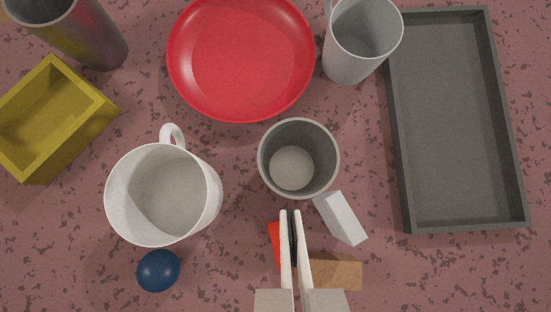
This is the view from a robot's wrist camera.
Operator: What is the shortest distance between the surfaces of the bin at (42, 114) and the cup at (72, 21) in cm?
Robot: 1.0 cm
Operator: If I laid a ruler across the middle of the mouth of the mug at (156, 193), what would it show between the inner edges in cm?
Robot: 8.9 cm
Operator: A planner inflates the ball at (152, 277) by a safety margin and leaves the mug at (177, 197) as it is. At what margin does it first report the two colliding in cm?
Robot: 1.4 cm
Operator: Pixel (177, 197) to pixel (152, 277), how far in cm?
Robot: 8.5 cm
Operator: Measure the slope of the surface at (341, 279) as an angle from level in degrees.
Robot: 0°
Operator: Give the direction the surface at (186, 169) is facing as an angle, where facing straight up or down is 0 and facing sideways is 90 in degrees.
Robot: 0°
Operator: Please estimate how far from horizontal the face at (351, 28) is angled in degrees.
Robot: 84°
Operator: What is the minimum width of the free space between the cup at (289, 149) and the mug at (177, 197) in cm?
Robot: 4.6 cm
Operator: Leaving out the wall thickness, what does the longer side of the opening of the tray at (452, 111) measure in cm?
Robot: 26.2 cm
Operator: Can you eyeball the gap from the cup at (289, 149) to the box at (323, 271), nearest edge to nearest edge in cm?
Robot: 6.1 cm
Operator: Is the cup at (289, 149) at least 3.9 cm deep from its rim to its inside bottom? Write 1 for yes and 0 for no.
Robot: 1
